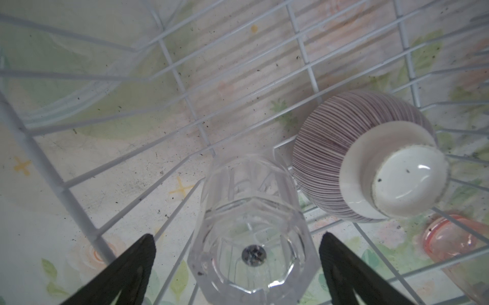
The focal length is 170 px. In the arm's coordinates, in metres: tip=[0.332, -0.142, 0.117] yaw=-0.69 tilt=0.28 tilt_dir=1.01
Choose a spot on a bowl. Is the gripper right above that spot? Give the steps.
Bowl: pixel (370, 166)
Spot straight below the gripper: (236, 245)
Offset right in the picture ≈ 0.085 m
Offset up in the picture ≈ 0.035 m
Picture right, in the arm's axes = (cos(yaw), sin(yaw)) = (cos(-0.69), sin(-0.69)) = (0.771, -0.637)
Picture up, in the arm's axes = (-sin(yaw), cos(yaw)) = (0.637, 0.771)
Move = offset right × picture right + offset up × picture up = 0.085 × (0.771, -0.637) + 0.035 × (0.637, 0.771) = (0.088, -0.027) m
Target = tip + move = (0.332, -0.142) + (0.088, -0.027) = (0.420, -0.169) m
Length of the move = √(0.088² + (-0.027)²) = 0.092 m
Lined up (within 0.02 m)? 0.092 ≥ 0.02, so no
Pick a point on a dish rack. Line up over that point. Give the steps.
Dish rack: pixel (60, 185)
Spot straight below the gripper: (236, 245)
Offset right in the picture ≈ -0.208 m
Offset up in the picture ≈ -0.012 m, ignoring height (the point only appears above the landing spot because of the viewpoint)
Picture right, in the arm's axes = (cos(yaw), sin(yaw)) = (cos(-0.69), sin(-0.69)) = (0.771, -0.637)
Picture up, in the arm's axes = (-sin(yaw), cos(yaw)) = (0.637, 0.771)
Move = offset right × picture right + offset up × picture up = -0.208 × (0.771, -0.637) + (-0.012) × (0.637, 0.771) = (-0.168, 0.123) m
Target = tip + move = (0.332, -0.142) + (-0.168, 0.123) = (0.164, -0.019) m
Length of the move = √((-0.168)² + 0.123²) = 0.208 m
Lined up to begin with (within 0.02 m)? 0.208 ≥ 0.02, so no
